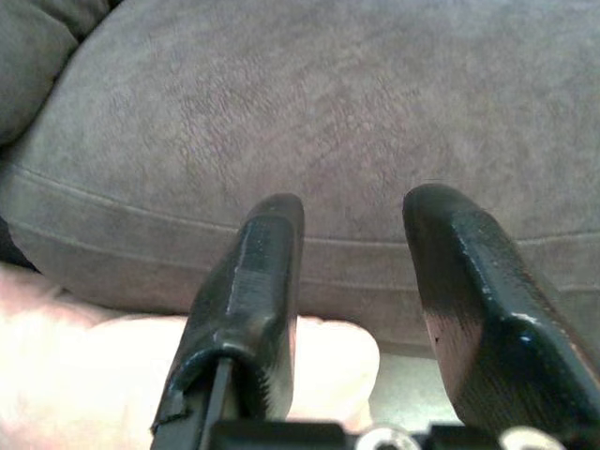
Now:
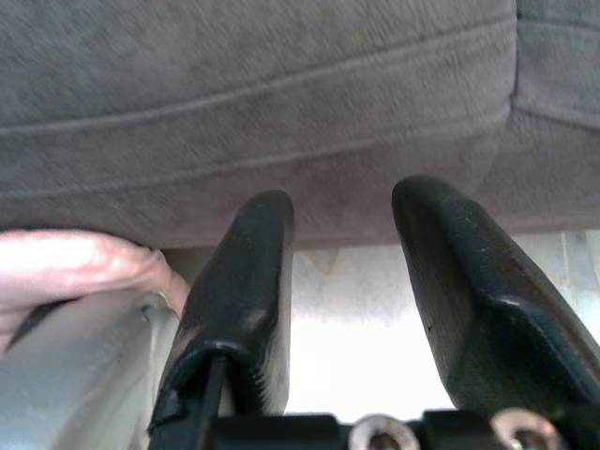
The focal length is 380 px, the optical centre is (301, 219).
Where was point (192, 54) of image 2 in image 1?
[523, 213]
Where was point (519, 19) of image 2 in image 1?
out of view
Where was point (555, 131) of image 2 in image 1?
out of view
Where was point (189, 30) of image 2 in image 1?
[526, 198]
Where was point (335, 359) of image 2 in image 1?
out of view
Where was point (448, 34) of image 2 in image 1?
out of view
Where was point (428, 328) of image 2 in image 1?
on the gripper
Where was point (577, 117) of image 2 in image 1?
out of view
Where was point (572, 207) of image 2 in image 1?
out of view
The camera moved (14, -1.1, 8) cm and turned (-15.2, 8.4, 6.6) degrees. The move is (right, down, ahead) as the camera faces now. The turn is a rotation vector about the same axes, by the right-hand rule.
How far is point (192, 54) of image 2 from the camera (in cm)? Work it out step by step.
In image 1: (523, 213)
Lens distortion: small
Without the rotation = (523, 213) rotated by (15.2, -8.4, -6.6) degrees = (454, 91)
Disparity in x = 454 - 192 = 262 px
Pixels from centre = 454 - 301 = 153 px
Depth = (focal length × move right - pixels from centre × move ahead) / disparity = (380 × 14 - 153 × 8) / 262 = (5320 - 1224) / 262 = 4096 / 262 = 15.6 cm
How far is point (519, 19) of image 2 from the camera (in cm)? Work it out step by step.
In image 1: out of view, so can't triangulate
Depth ≈ 17.1 cm
